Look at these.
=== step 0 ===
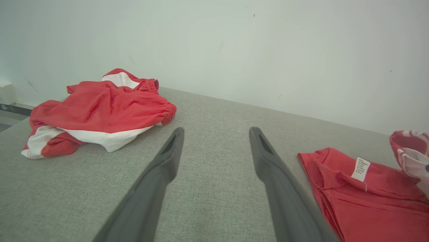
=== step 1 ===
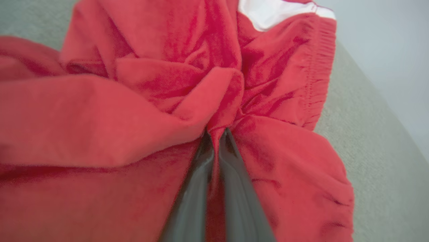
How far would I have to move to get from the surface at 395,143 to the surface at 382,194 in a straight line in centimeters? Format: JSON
{"estimate_cm": 8.9}
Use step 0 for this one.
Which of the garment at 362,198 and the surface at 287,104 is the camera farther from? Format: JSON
{"estimate": "surface at 287,104"}
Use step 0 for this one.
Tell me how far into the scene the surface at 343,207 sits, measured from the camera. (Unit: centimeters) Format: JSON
{"estimate_cm": 21.1}
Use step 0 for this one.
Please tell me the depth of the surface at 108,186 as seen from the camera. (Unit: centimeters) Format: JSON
{"estimate_cm": 18.8}
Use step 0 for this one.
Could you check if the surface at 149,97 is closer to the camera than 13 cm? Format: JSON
{"estimate": false}
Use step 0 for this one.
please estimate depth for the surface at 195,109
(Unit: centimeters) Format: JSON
{"estimate_cm": 36.4}
